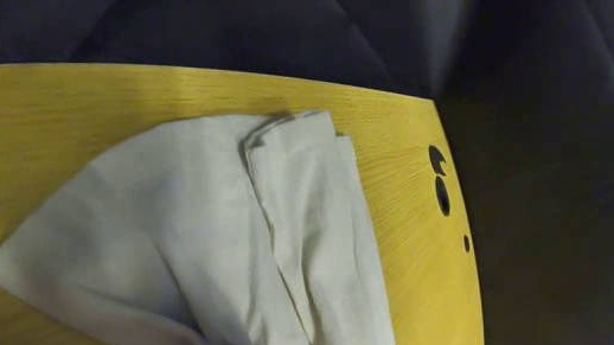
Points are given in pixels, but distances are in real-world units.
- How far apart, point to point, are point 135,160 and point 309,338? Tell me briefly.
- About 12.4 centimeters apart.
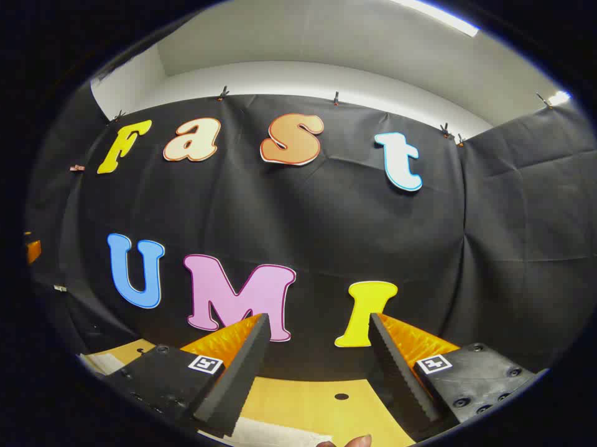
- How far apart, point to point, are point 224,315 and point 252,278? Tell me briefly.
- About 18.6 centimeters apart.
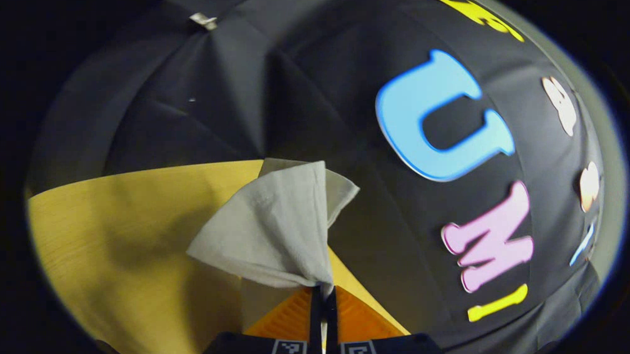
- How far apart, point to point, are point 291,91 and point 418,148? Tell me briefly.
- About 38.0 centimeters apart.
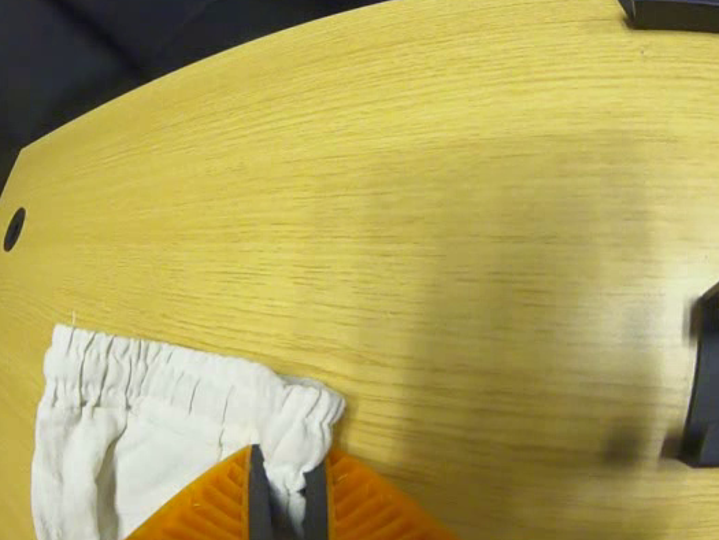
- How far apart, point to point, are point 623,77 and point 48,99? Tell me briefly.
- About 67.6 centimeters apart.
